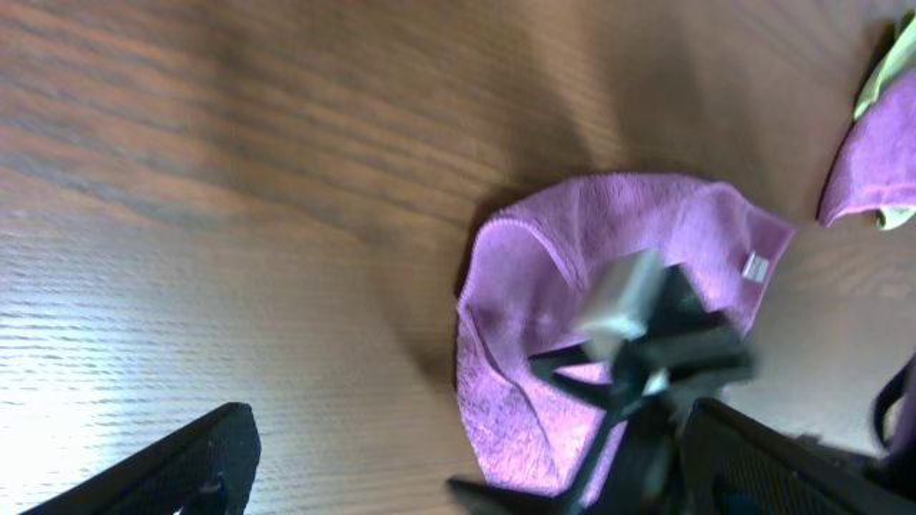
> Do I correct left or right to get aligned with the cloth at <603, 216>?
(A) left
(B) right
B
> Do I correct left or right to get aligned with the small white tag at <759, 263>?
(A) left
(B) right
B
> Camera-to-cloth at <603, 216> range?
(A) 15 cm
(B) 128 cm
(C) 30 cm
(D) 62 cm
C
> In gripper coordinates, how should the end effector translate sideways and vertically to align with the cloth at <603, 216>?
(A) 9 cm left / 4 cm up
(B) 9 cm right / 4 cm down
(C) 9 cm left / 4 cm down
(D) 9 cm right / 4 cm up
B
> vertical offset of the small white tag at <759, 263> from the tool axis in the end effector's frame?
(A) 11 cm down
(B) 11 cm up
A
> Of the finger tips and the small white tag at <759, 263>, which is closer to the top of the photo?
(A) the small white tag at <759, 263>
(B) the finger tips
A
